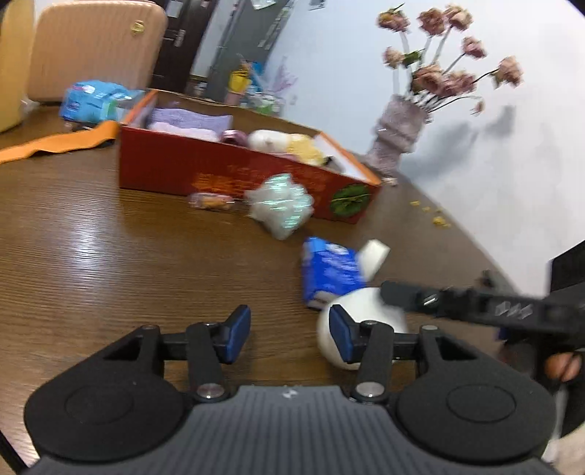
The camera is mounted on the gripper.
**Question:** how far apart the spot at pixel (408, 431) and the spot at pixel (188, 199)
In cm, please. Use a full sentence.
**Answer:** The distance separating the spot at pixel (408, 431) and the spot at pixel (188, 199) is roughly 28 cm.

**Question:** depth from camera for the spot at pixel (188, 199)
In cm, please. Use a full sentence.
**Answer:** Measured from the camera, the spot at pixel (188, 199) is 28 cm away.

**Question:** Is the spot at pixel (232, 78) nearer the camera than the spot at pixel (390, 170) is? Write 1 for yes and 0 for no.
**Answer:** 0

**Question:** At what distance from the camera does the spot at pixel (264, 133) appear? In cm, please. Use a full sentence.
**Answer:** The distance between the lens and the spot at pixel (264, 133) is 43 cm.

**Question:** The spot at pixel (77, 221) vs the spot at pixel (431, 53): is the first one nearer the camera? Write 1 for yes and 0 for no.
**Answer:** 1

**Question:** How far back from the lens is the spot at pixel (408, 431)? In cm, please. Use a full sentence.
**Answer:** Relative to the camera, the spot at pixel (408, 431) sits at a depth of 4 cm.

